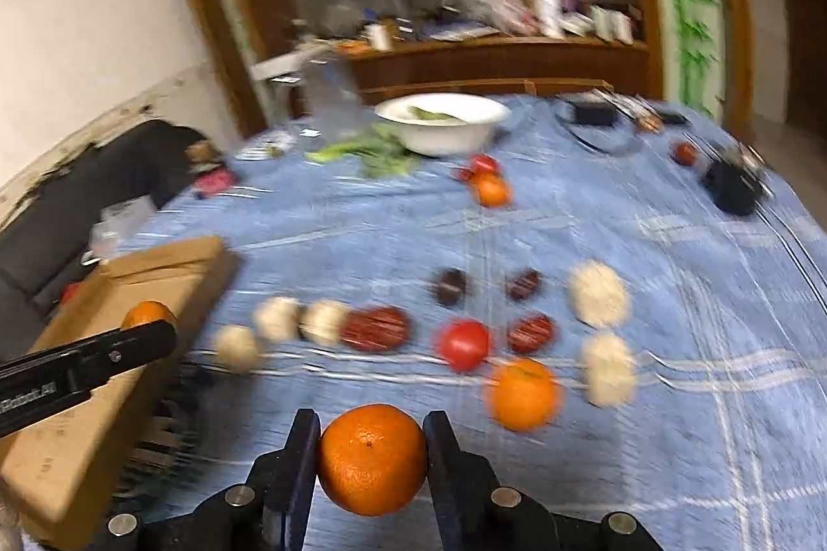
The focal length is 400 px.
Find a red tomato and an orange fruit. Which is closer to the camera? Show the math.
Red tomato: pixel (464, 342), depth: about 21.0 cm
Orange fruit: pixel (371, 468), depth: about 9.6 cm
Compare the depths: 9.6 < 21.0
Answer: orange fruit
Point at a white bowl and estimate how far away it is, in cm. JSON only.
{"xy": [468, 133], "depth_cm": 39.7}
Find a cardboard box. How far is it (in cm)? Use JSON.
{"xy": [64, 465], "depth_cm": 23.6}
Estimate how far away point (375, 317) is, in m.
0.241
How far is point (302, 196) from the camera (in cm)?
45.1
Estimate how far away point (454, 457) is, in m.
0.089
